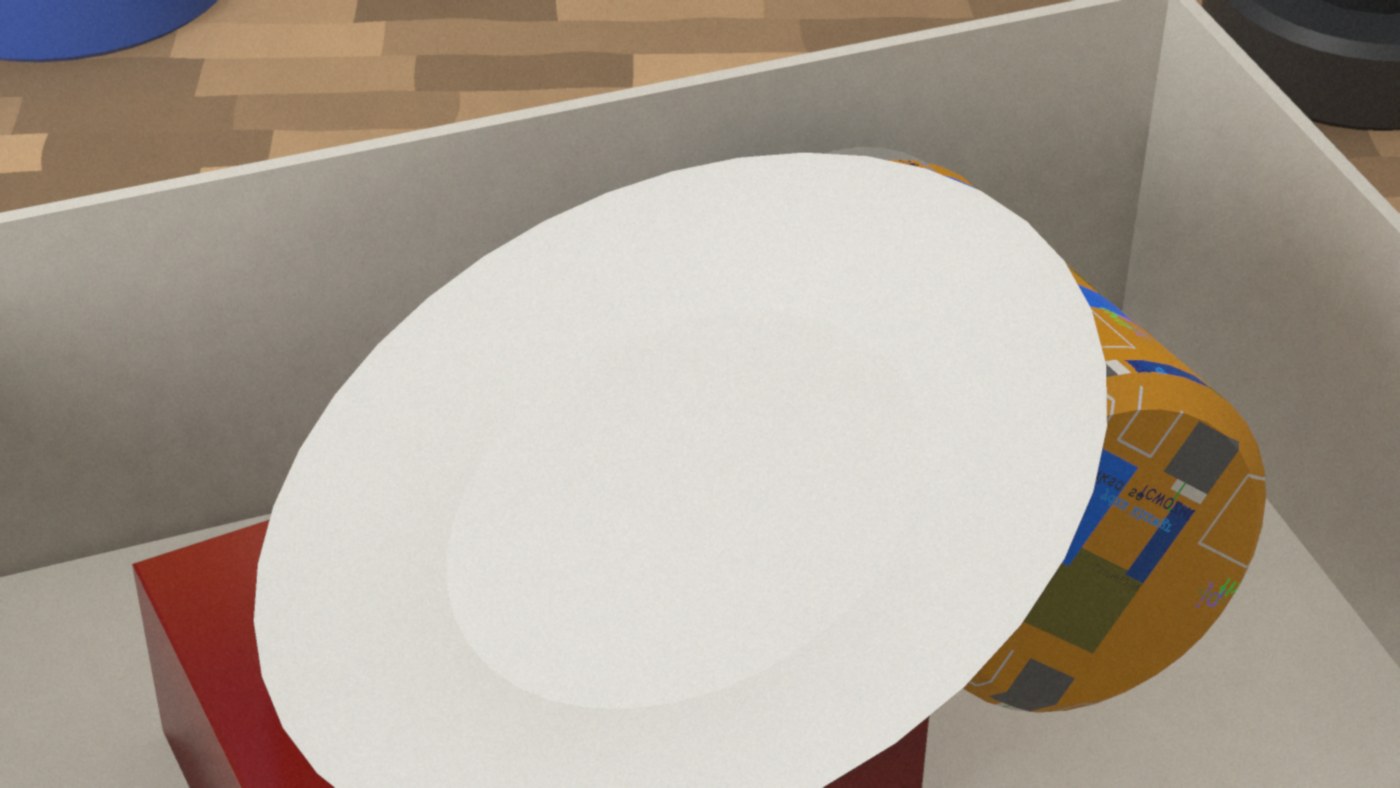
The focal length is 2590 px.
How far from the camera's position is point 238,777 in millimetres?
579

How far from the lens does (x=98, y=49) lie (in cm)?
90.9

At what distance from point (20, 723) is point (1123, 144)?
352mm

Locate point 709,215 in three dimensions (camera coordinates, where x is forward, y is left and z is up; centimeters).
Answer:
(63.4, -0.2, 4.4)

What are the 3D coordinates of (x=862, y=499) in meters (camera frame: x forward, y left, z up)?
(0.564, -0.035, -0.023)

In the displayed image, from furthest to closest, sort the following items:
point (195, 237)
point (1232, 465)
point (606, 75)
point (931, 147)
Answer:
point (606, 75) > point (931, 147) > point (195, 237) > point (1232, 465)

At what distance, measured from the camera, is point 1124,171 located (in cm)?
76.8

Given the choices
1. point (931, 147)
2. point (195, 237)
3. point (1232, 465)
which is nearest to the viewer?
point (1232, 465)

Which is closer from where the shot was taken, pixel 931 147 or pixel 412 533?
pixel 412 533

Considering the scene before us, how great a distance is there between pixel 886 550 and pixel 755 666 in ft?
0.125

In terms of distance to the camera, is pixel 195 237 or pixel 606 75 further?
pixel 606 75

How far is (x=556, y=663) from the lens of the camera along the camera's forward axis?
22.17 inches

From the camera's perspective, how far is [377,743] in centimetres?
55.4

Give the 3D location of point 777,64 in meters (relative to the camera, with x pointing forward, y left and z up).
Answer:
(0.699, -0.021, 0.089)

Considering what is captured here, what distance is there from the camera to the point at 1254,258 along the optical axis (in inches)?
28.27

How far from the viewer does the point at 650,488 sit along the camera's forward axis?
58.9 cm

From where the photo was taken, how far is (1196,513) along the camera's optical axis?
586 mm

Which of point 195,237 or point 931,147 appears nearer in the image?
point 195,237

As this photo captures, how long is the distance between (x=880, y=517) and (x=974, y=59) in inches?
8.05

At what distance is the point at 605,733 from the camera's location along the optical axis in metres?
0.540

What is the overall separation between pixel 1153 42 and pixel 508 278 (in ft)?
0.704

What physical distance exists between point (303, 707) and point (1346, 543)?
298 millimetres

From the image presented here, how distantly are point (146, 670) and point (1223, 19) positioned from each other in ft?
1.447
